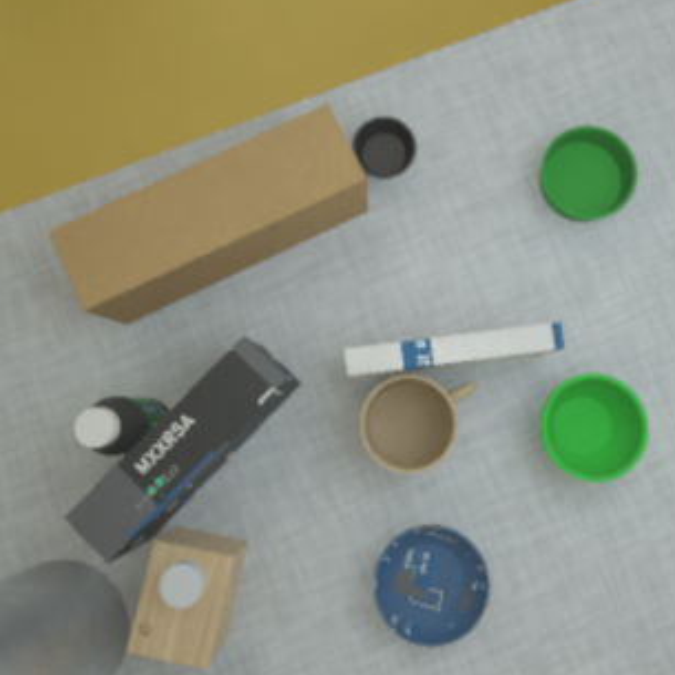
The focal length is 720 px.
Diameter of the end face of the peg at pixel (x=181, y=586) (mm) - 34 mm
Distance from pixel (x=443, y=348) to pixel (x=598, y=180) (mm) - 255 mm
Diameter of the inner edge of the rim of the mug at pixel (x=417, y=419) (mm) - 77 mm
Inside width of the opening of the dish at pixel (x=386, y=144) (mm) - 57 mm
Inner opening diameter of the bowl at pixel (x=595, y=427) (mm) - 87 mm
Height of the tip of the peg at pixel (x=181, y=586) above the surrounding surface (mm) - 17 mm
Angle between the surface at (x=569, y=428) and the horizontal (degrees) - 1 deg
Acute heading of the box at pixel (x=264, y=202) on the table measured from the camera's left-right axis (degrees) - 26 deg
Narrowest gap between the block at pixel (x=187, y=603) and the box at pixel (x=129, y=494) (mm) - 9 mm
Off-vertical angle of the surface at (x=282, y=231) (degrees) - 1 deg
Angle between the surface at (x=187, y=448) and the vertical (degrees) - 90 deg
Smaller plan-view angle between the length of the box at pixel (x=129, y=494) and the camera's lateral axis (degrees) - 46 deg
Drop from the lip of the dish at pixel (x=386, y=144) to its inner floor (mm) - 19 mm
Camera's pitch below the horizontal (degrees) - 84 deg
